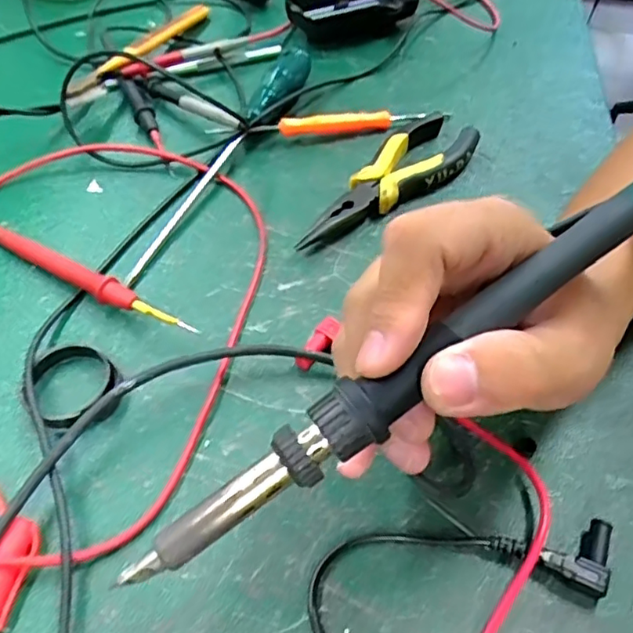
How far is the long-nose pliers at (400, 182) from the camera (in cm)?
37.2
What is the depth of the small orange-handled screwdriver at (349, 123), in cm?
41.0
